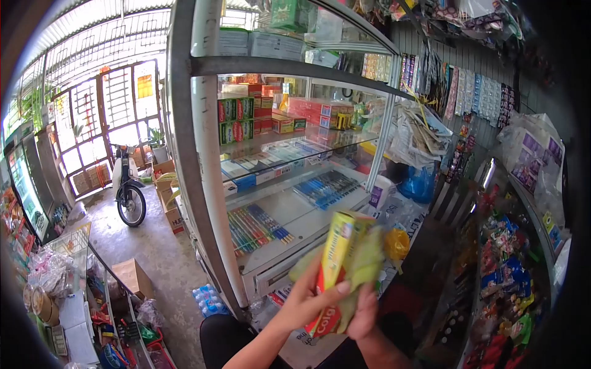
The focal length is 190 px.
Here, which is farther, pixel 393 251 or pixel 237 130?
pixel 393 251

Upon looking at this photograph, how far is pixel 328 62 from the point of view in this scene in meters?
0.510

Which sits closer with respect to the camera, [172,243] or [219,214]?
[219,214]

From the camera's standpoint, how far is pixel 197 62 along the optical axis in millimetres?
132

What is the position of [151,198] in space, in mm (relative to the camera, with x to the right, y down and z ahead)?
(-1936, 183, 2160)

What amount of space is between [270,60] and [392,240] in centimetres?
66.4

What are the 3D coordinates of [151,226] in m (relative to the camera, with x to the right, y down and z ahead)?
(-1.579, 0.477, 1.715)

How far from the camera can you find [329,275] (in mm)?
230

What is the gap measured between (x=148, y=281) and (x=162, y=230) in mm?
757

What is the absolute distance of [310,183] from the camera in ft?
2.181

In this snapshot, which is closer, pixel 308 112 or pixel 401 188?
pixel 308 112

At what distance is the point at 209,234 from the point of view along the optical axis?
21.9 cm

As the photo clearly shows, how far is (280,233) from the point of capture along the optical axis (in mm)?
455

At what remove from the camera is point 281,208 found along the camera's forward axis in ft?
1.751

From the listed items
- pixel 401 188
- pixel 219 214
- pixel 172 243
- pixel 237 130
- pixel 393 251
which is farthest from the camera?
pixel 172 243

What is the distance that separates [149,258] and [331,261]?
1.912 m

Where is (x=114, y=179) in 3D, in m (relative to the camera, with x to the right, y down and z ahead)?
(-2.196, -0.077, 1.623)

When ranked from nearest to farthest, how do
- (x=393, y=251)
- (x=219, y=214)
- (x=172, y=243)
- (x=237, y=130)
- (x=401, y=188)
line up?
(x=219, y=214)
(x=237, y=130)
(x=393, y=251)
(x=401, y=188)
(x=172, y=243)

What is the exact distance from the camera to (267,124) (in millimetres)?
485

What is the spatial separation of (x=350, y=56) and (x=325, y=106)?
7.301 ft

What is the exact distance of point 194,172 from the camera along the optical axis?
17.5cm

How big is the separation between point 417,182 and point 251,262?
0.989m

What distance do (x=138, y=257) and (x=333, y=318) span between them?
6.517 ft
